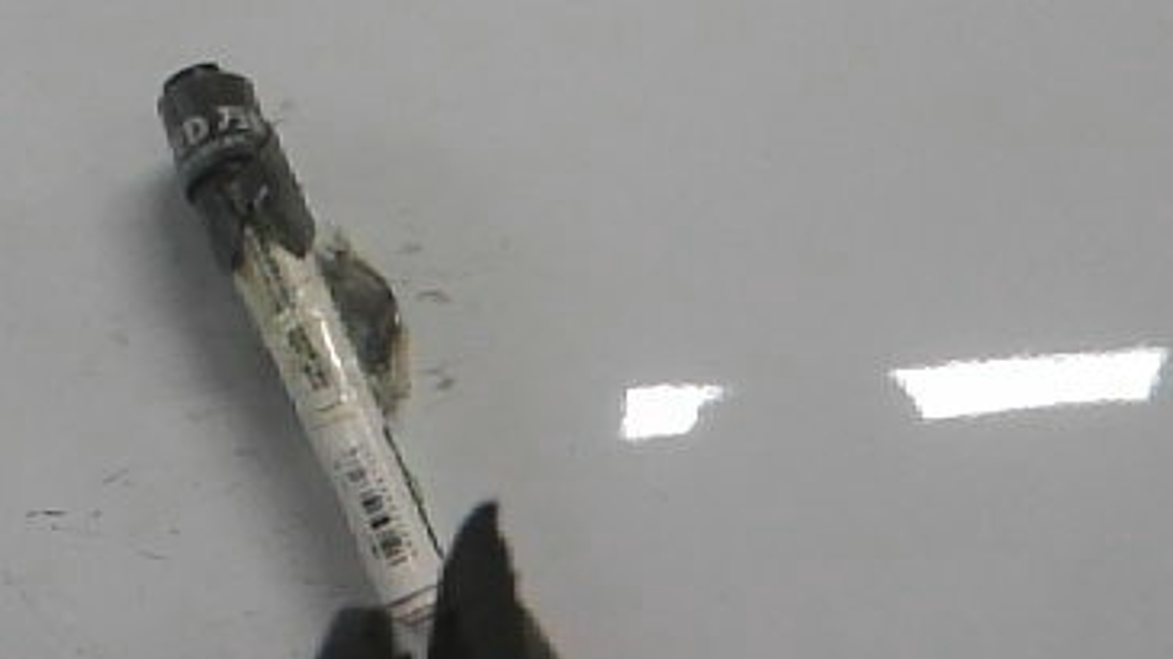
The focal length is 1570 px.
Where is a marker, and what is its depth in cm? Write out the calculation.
Position in the image: (239, 188)
Endpoints: (275, 361), (351, 328)
Apparent size = sqrt((351 - 275)^2 + (361 - 328)^2) = 83 px
True size ≈ 1.7 cm
Distance from the camera = focal length * true size / apparent size = 1570 * 1.7 / 83 = 32.2 cm
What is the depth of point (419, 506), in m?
0.314
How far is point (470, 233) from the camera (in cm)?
33.1
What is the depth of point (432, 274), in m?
0.331
